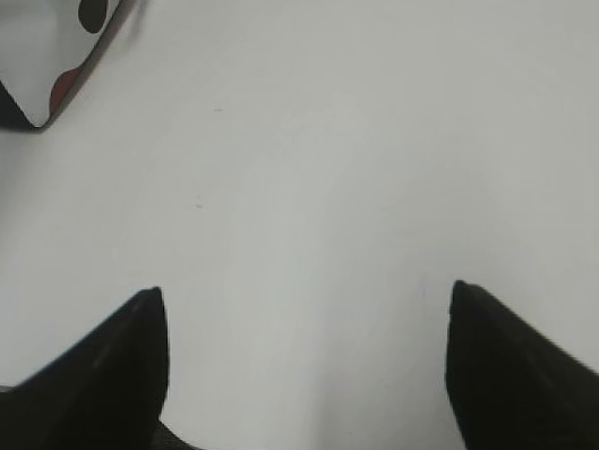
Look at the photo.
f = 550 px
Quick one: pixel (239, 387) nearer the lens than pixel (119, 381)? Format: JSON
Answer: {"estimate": false}
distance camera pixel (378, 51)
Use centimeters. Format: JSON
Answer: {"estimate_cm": 48.8}
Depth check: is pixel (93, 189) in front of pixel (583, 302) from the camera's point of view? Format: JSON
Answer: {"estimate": false}
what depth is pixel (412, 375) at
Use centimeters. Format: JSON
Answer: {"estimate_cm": 33.1}
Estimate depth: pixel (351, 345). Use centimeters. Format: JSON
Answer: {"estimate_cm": 34.5}
